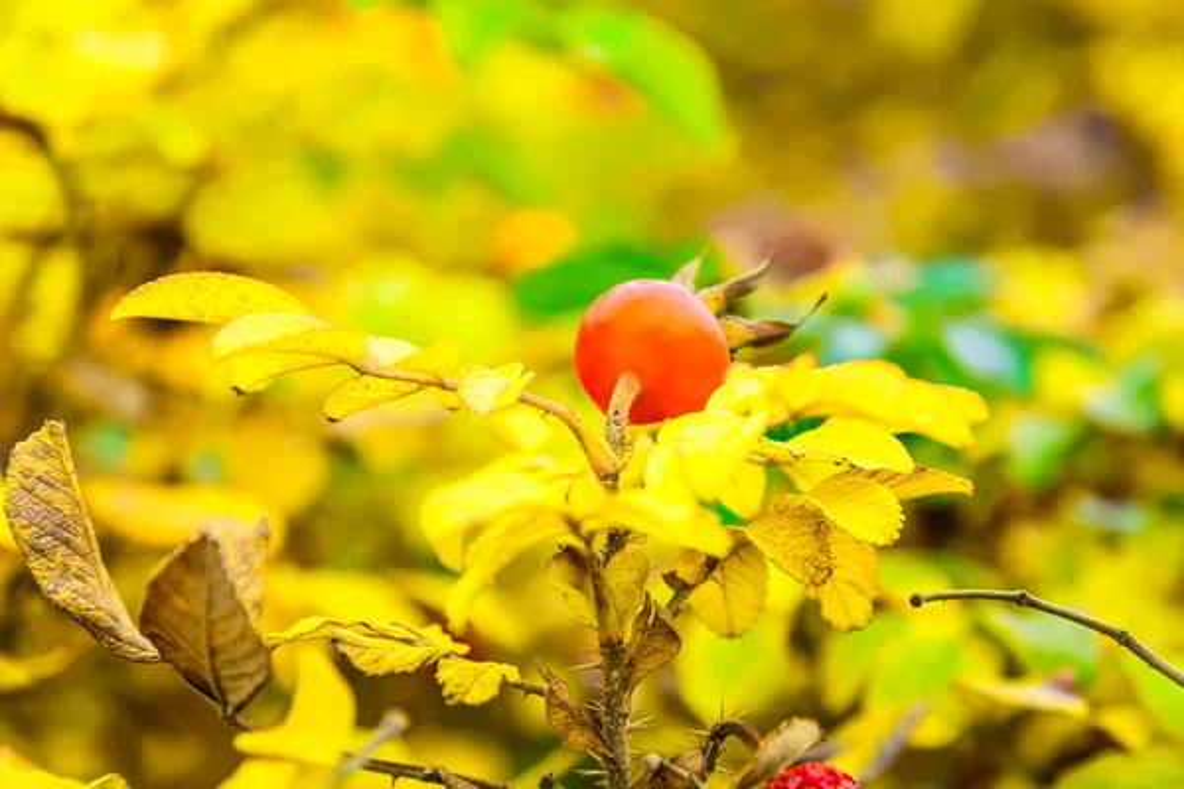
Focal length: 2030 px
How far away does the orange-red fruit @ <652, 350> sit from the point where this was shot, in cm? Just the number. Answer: 31.3
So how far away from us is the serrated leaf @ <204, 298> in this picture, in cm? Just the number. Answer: 30.7
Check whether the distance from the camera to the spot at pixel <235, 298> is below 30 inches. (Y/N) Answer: Y.
